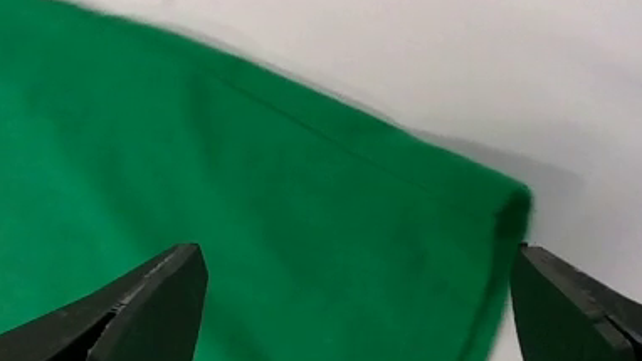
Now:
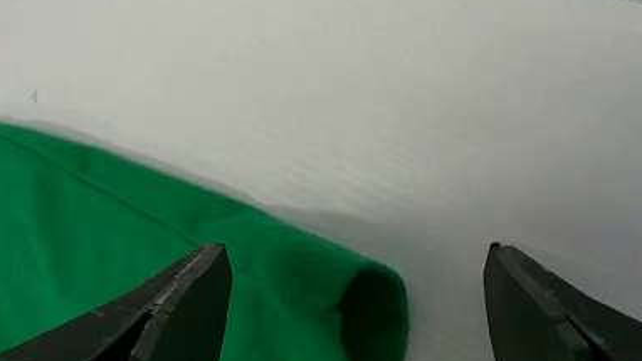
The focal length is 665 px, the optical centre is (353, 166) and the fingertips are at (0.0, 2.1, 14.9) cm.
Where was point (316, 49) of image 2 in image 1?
out of view
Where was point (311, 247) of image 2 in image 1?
[467, 167]
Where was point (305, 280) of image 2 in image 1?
[463, 192]
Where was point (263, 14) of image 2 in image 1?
out of view
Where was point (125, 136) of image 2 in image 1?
[267, 50]
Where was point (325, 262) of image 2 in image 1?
[482, 180]
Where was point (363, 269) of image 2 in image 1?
[516, 189]
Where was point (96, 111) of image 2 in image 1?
[237, 24]
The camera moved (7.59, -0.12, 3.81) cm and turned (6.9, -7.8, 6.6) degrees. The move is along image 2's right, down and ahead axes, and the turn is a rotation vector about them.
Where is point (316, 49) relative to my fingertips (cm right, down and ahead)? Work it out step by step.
In image 1: out of view, so can't triangulate
Estimated depth: about 19.8 cm
Right of the camera = (x - centre x) * depth / focal length = (316 - 353) * 19.8 / 665 = -1.1 cm
Down from the camera = (y - centre y) * depth / focal length = (49 - 166) * 19.8 / 665 = -3.5 cm
Offset = (right, down, depth) - fingertips = (-1.1, -3.5, 19.8) - (0.0, 2.1, 14.9) = (-1.1, -5.6, 4.9) cm
Is that point where the fingertips would close? no
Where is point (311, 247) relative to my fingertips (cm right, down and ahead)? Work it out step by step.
In image 1: (467, 167)
Lens distortion: small
Without the rotation = (467, 167) rotated by (-6.9, 7.8, -6.6) degrees = (568, 230)
Shift in x = 568 - 311 = 257 px
Pixels from centre = 568 - 353 = 215 px
Depth = (focal length * move right - pixels from centre * move ahead) / shift = (665 * 7.59 - 215 * 3.81) / 257 = (5047.35 - 819.15) / 257 = 4228.2 / 257 = 16.5 cm
Right of the camera = (x - centre x) * depth / focal length = (311 - 353) * 16.5 / 665 = -1.0 cm
Down from the camera = (y - centre y) * depth / focal length = (247 - 166) * 16.5 / 665 = 2.0 cm
Offset = (right, down, depth) - fingertips = (-1.0, 2.0, 16.5) - (0.0, 2.1, 14.9) = (-1.0, -0.1, 1.6) cm
Is that point where the fingertips would close? maybe
